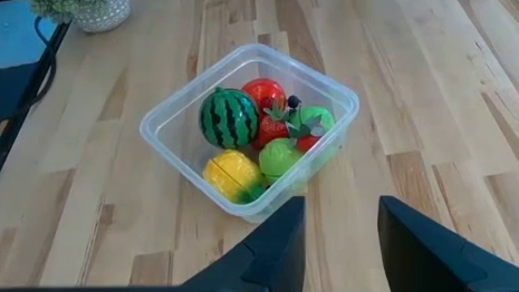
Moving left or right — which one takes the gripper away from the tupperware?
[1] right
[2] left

[1]

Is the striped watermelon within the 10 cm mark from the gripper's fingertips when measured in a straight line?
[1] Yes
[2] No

[2]

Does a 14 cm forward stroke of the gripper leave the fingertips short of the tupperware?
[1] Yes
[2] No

[1]

